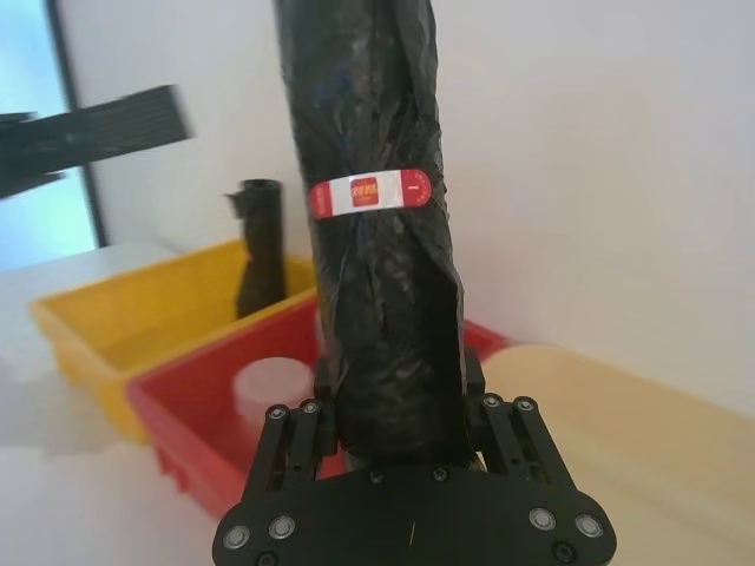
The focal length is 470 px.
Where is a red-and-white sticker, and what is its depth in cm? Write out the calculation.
Pixel: (386, 189)
Edge pixels: (311, 200), (430, 185)
Apparent size = sqrt((430 - 311)**2 + (200 - 185)**2) = 120 px
Physical size ~ 3.2 cm
Depth = focal length * physical size / apparent size = 470 * 3.2 / 120 = 12.5 cm
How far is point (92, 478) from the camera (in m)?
0.33
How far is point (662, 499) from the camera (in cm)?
32.2
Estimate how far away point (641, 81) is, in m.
0.27
